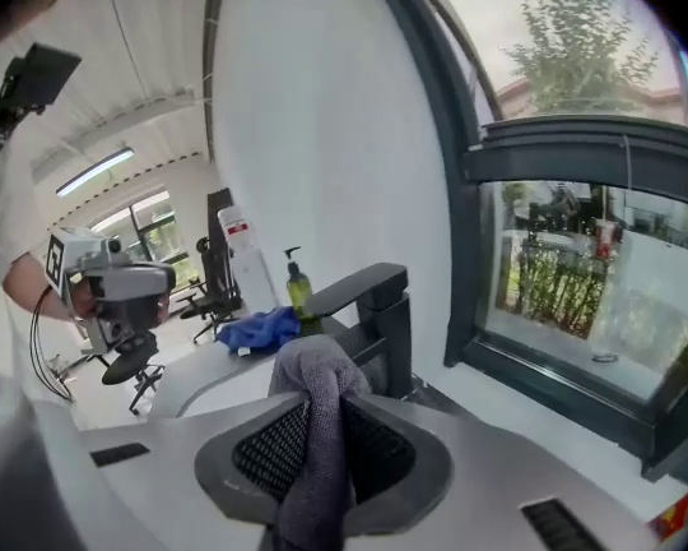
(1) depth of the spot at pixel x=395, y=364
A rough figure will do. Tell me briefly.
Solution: Roughly 8 in.
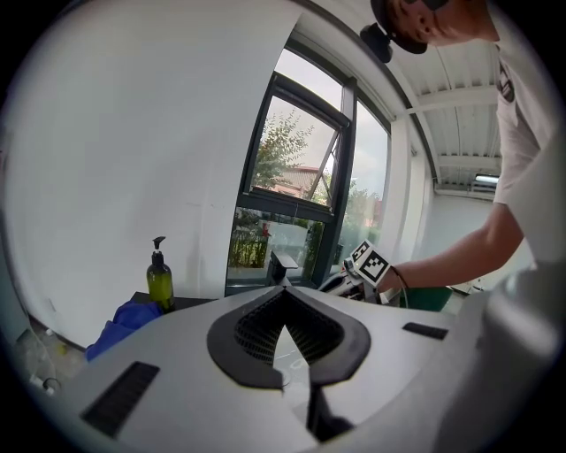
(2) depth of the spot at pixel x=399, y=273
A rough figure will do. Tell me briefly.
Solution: Roughly 10 in.
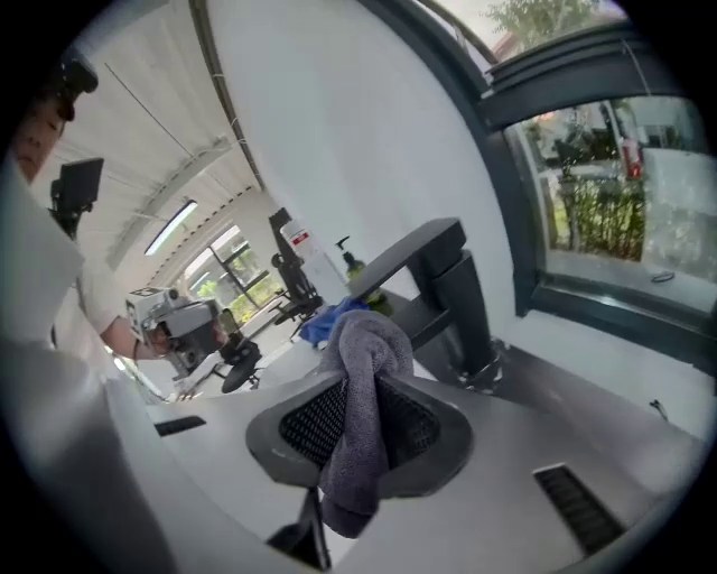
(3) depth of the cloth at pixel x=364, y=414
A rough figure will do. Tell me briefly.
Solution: Roughly 4 in.
